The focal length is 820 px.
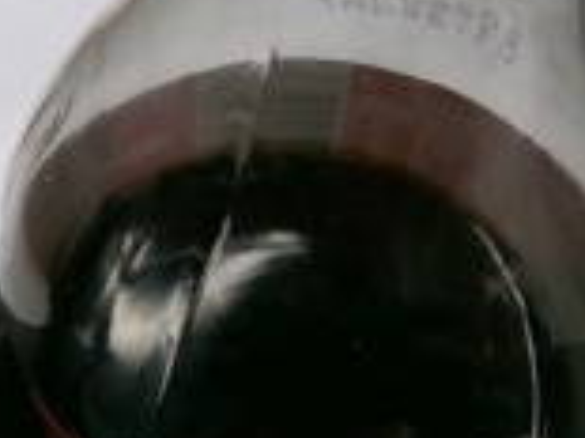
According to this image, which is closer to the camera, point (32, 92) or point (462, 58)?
point (462, 58)

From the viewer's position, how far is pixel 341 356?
6.9cm

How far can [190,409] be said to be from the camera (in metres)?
0.070

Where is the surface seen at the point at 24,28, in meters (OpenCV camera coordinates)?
(-0.110, -0.078, 0.338)

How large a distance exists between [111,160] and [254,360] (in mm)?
23

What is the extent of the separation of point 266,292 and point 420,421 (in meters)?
0.018

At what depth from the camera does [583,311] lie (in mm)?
79

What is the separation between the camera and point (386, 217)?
0.070 meters

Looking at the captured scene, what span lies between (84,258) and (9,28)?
0.955 feet

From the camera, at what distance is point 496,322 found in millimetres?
73

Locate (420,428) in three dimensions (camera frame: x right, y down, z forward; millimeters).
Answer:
(11, 18, 71)

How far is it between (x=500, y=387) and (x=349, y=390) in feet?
0.046

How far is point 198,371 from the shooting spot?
0.070 meters

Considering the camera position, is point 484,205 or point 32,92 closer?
point 484,205

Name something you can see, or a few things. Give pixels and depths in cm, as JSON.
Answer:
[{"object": "cola bottle", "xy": [322, 364], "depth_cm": 6.9}]

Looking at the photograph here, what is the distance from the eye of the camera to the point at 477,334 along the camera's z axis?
72 millimetres

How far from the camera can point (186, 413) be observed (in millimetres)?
70
